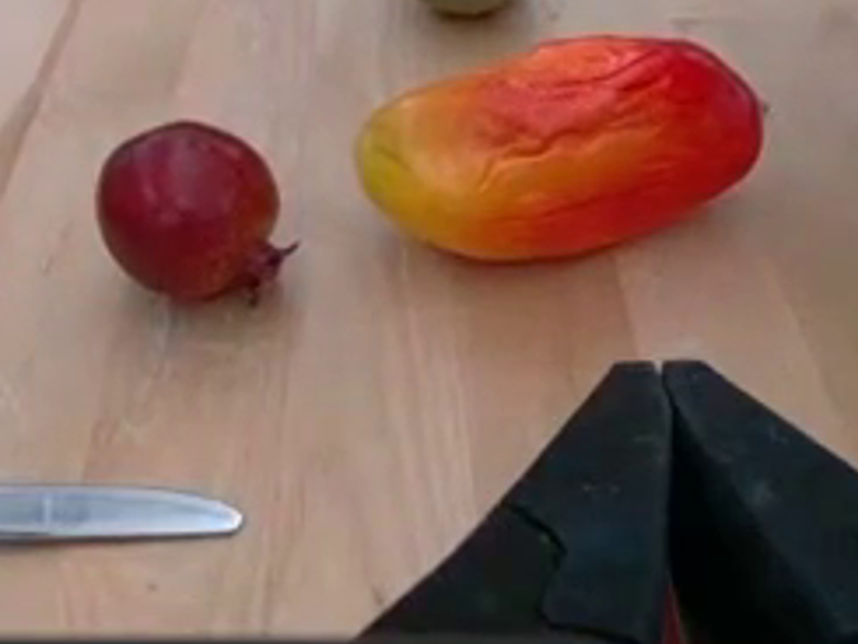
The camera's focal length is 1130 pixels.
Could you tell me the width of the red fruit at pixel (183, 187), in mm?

46mm

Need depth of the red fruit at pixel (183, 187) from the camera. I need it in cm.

30.1cm

